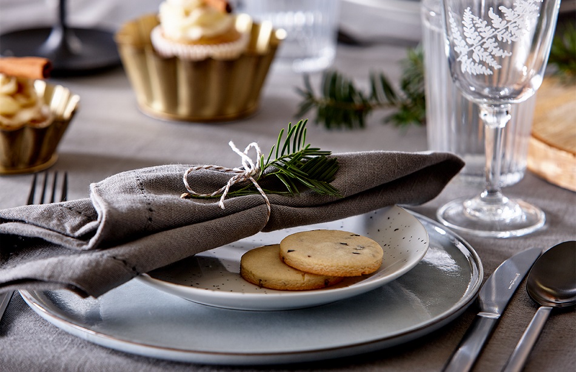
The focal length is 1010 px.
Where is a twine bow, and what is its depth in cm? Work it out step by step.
Location: (238, 177)
Endpoints: (181, 195), (259, 168)
Size in the image = √((259 − 181)² + (195 − 168)²) = 83 px
Real size ≈ 5.0 cm
Distance = focal length × real size ÷ size in the image = 1010 × 5.0 ÷ 83 = 60.8 cm
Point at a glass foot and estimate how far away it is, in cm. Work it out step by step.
Location: (492, 217)
Endpoints: (436, 214), (545, 220)
Size in the image = √((545 − 436)² + (220 − 214)²) = 109 px
Real size ≈ 7.5 cm
Distance = focal length × real size ÷ size in the image = 1010 × 7.5 ÷ 109 = 69.5 cm
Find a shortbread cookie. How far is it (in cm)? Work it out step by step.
Location: (331, 252)
Endpoints: (280, 249), (382, 256)
Size in the image = √((382 − 280)² + (256 − 249)²) = 102 px
Real size ≈ 5.5 cm
Distance = focal length × real size ÷ size in the image = 1010 × 5.5 ÷ 102 = 54.5 cm
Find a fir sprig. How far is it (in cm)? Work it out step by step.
Location: (292, 168)
Endpoints: (187, 194), (336, 158)
Size in the image = √((336 − 187)² + (194 − 158)²) = 153 px
Real size ≈ 9.5 cm
Distance = focal length × real size ÷ size in the image = 1010 × 9.5 ÷ 153 = 62.7 cm
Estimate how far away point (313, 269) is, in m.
0.539
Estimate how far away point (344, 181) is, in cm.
62.3
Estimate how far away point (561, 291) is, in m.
0.572
